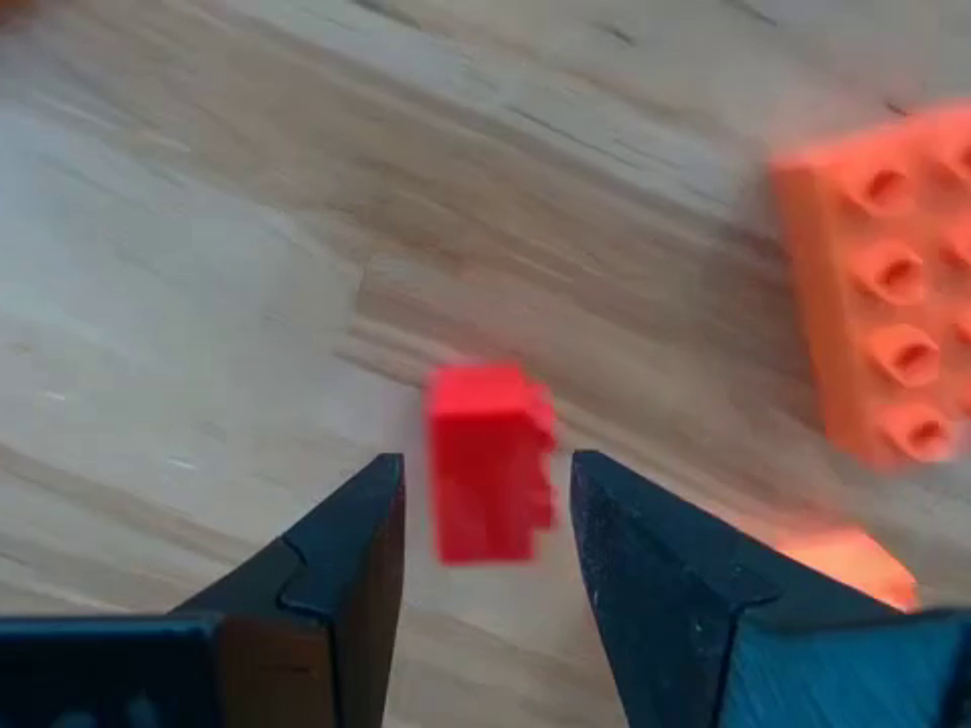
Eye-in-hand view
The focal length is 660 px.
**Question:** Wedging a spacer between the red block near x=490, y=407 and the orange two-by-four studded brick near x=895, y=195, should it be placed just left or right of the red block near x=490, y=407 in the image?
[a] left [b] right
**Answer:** [b] right

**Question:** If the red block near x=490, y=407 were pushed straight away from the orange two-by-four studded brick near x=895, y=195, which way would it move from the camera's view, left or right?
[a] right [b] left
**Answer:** [b] left

